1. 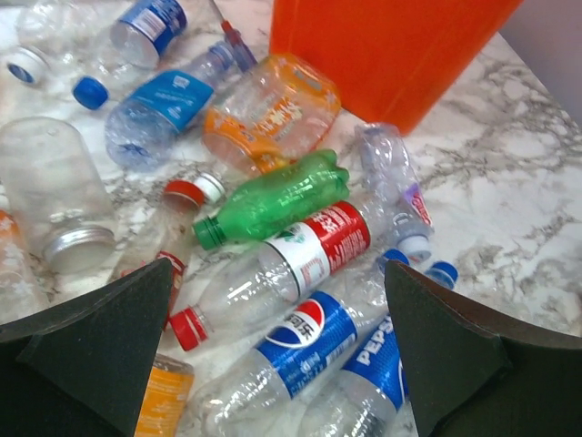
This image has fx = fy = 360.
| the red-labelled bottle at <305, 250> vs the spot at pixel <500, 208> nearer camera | the red-labelled bottle at <305, 250> |
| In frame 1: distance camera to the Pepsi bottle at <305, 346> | 10.9 in |
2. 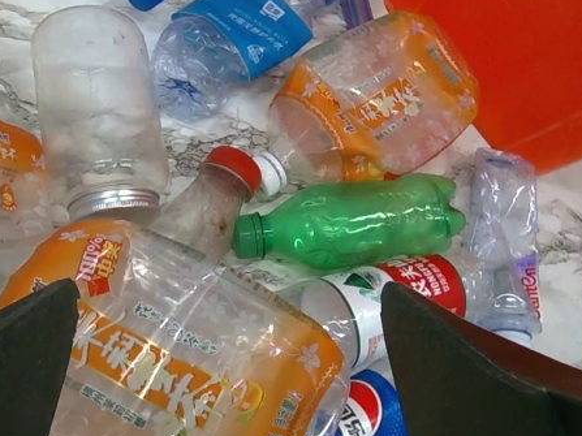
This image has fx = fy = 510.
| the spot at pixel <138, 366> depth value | 7.9 in |
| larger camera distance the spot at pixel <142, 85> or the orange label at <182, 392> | the spot at pixel <142, 85> |
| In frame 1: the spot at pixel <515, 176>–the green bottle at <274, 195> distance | 14.6 in |
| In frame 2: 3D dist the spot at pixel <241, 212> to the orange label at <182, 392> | 7.2 in |
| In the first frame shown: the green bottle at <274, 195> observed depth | 13.4 in |
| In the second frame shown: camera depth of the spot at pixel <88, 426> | 7.4 in |
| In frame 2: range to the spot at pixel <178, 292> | 8.8 in |
